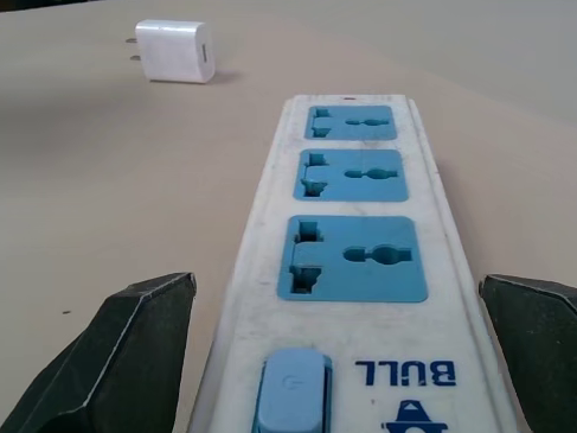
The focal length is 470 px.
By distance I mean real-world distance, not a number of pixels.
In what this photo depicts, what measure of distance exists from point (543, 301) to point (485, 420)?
0.024 meters

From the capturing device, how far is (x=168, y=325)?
8.9 cm

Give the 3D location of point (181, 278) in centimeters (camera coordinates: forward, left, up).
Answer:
(10.1, 2.3, -1.3)

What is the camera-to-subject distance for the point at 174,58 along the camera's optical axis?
11.81 inches

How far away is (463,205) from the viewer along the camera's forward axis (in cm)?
18.2

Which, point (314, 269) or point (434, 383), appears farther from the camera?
point (314, 269)

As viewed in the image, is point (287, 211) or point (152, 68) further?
point (152, 68)

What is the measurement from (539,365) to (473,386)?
0.59 inches

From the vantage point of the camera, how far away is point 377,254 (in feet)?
0.359

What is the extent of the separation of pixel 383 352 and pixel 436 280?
0.024 metres

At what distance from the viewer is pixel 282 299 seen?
95mm

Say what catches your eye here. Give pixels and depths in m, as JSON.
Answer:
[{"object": "small white charger block", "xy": [172, 51], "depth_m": 0.297}]

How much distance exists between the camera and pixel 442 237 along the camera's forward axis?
0.111m

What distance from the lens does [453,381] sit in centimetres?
7.5

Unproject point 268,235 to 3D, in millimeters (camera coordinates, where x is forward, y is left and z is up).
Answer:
(114, 5, -5)

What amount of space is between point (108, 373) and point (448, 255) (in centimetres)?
7.5

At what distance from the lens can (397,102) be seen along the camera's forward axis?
0.184m

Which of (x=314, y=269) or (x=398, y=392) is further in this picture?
(x=314, y=269)
